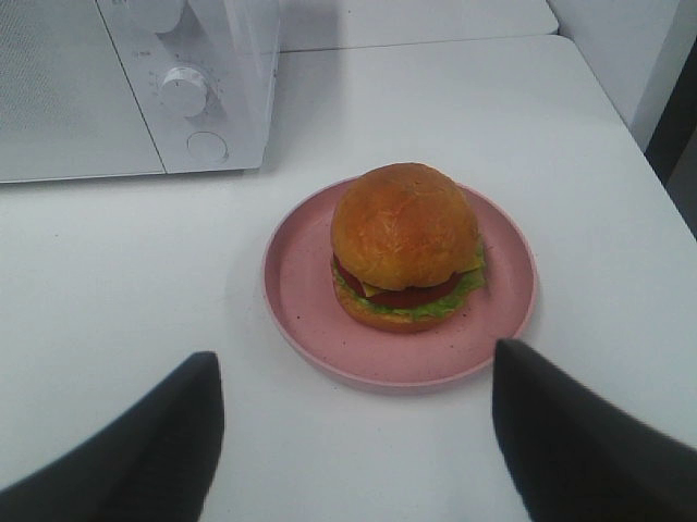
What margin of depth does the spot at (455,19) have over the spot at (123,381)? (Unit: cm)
The gap is 33.0 cm.

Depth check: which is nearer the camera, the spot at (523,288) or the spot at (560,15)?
The spot at (523,288).

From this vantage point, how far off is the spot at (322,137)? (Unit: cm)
That's 56.6 cm.

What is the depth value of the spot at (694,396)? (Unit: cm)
Roughly 37.0 cm from the viewpoint.

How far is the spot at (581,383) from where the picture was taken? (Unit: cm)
That's 37.9 cm.

